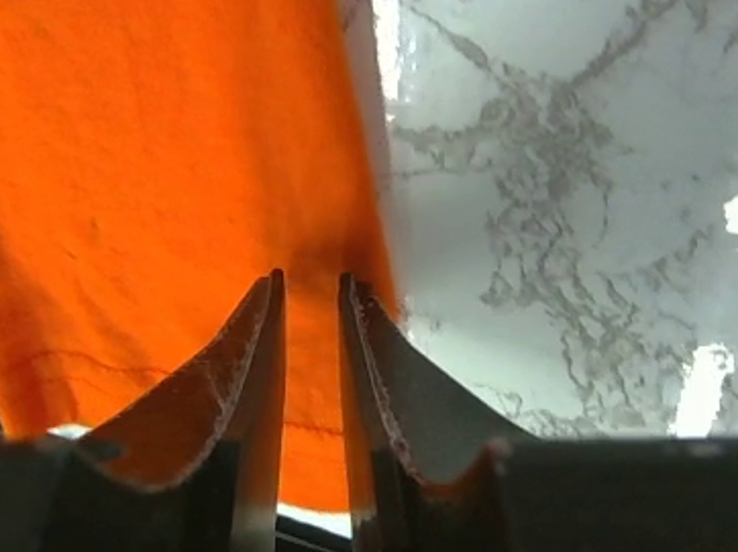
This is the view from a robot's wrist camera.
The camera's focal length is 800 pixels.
Looking down the gripper's axis, the fingertips are behind the orange cloth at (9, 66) by 0.042m.
Taken left-right from the claw, the orange cloth is located 0.060m left.
